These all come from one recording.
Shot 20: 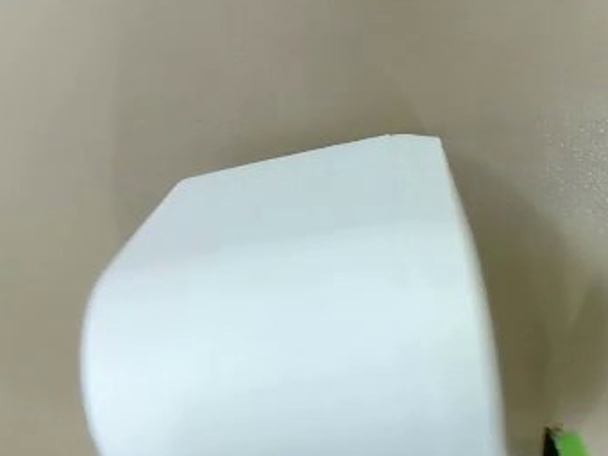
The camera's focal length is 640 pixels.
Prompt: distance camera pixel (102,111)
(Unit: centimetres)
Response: 13.3 cm

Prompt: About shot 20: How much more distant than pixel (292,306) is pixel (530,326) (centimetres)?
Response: 6.9 cm

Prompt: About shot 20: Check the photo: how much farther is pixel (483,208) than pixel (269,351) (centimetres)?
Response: 6.1 cm

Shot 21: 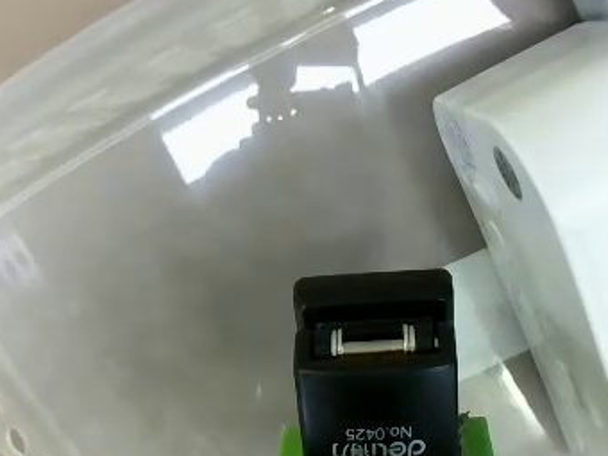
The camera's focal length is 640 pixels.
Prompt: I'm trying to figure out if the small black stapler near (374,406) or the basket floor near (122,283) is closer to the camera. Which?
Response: the small black stapler

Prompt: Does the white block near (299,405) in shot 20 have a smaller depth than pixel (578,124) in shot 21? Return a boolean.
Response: true

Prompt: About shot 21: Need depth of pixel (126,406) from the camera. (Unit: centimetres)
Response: 17.6 cm

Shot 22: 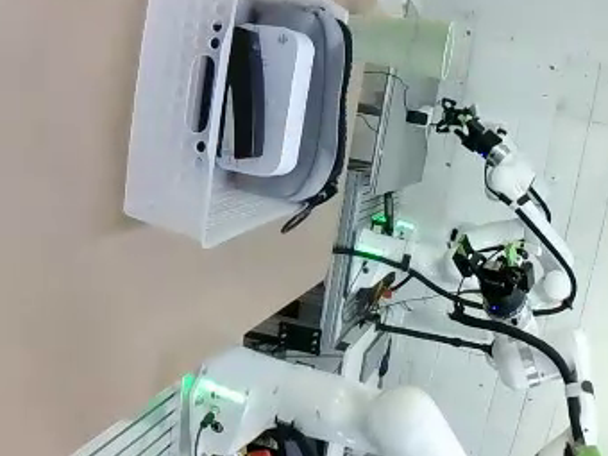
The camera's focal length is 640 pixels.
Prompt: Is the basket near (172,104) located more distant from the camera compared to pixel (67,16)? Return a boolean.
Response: true

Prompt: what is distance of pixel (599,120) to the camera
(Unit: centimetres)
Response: 319.3 cm

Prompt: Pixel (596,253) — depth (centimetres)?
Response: 328.4 cm

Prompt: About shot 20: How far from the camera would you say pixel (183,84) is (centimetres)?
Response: 12.9 cm

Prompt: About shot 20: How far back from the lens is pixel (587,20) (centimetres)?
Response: 11.2 cm

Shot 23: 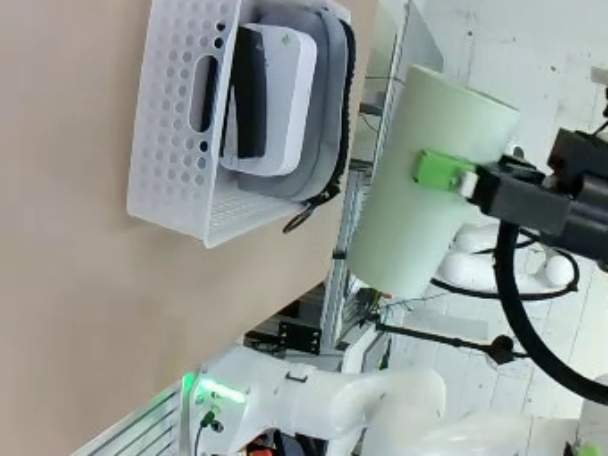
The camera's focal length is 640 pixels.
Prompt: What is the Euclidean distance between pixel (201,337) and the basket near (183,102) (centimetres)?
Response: 30.0 cm

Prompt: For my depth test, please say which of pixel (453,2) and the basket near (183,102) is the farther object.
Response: pixel (453,2)

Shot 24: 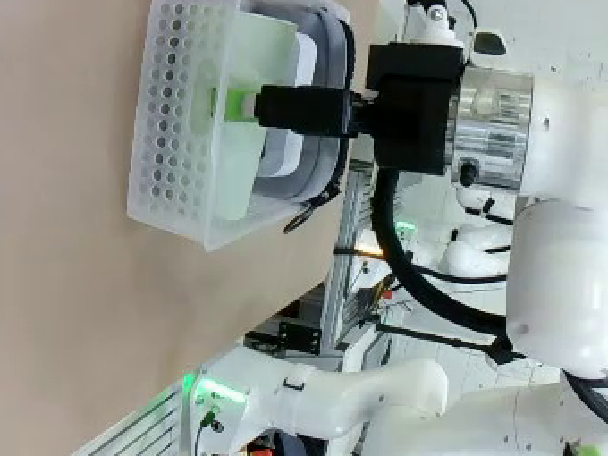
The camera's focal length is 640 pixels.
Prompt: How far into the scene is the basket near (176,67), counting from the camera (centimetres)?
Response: 44.8 cm

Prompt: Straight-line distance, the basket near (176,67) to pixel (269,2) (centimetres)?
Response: 19.4 cm

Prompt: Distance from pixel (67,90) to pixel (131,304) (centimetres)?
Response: 20.0 cm

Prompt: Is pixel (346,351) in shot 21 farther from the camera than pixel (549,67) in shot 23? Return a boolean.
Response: false

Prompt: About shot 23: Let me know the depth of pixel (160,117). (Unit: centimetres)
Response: 45.9 cm

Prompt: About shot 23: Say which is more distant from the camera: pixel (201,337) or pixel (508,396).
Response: pixel (508,396)

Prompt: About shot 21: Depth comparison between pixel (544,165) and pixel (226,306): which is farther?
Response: pixel (226,306)

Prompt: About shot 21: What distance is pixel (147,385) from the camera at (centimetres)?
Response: 17.4 cm

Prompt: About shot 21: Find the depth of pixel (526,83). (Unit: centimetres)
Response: 10.1 cm

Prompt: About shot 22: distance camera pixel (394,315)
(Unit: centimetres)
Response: 308.3 cm

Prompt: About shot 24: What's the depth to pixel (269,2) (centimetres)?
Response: 60.2 cm

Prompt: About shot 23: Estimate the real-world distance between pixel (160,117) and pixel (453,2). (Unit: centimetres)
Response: 335.5 cm

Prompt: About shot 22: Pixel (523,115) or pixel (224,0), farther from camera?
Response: pixel (523,115)

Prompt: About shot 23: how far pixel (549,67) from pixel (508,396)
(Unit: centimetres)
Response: 190.2 cm

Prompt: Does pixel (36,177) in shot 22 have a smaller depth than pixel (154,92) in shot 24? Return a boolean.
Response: true

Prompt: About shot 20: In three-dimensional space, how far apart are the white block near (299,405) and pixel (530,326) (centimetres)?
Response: 8.9 cm

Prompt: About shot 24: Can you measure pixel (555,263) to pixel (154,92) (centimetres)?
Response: 30.7 cm

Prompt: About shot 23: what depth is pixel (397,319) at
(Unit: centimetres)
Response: 302.2 cm

